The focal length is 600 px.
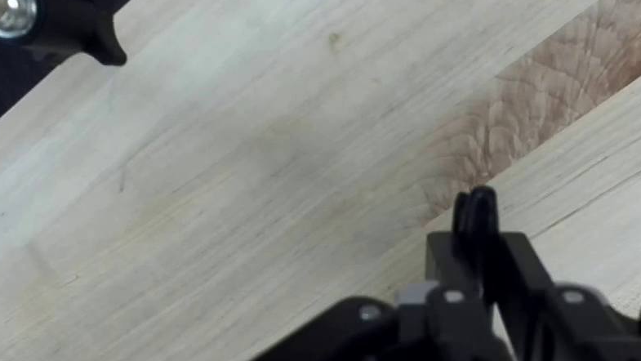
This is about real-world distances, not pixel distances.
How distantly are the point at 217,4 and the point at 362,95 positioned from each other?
0.303 feet

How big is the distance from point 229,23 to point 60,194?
5.67 inches

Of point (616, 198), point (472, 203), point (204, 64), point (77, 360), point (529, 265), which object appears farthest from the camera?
point (77, 360)

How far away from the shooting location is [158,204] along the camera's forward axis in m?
0.353

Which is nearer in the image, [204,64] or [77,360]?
[204,64]

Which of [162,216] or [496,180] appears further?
[162,216]

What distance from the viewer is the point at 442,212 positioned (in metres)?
0.314

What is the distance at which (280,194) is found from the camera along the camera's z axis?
0.335 meters

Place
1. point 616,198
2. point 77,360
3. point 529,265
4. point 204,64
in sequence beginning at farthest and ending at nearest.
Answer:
point 77,360 > point 204,64 > point 616,198 > point 529,265

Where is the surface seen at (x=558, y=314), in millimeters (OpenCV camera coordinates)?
(49, 27, 118)

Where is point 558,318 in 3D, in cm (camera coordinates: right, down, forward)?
(4.8, 2.8, 11.6)

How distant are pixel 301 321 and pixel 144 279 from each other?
98mm

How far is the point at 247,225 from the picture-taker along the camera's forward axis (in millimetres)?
341

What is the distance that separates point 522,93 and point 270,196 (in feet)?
0.475

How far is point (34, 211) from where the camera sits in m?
0.373

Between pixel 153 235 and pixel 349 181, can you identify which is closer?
pixel 349 181

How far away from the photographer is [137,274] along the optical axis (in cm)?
36.1

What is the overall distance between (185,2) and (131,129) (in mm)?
77

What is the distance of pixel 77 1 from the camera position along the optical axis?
0.720 ft

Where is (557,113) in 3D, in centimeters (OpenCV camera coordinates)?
(11.9, -3.4, 29.5)

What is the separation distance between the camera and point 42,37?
0.682 ft

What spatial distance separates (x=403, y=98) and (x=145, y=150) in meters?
0.150

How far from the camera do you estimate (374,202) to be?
0.322 meters
